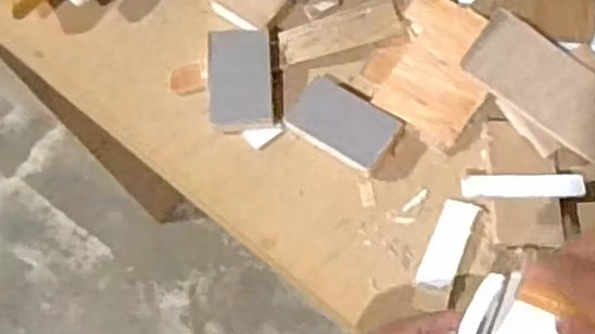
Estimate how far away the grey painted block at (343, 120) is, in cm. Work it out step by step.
Edges: (297, 96), (390, 152)
Real size ≈ 7.8 cm
Apparent size = √((390 - 297)² + (152 - 96)²) = 109 px
Focal length ≈ 730 px
Depth = focal length × real size / apparent size = 730 × 7.8 / 109 = 52.2 cm
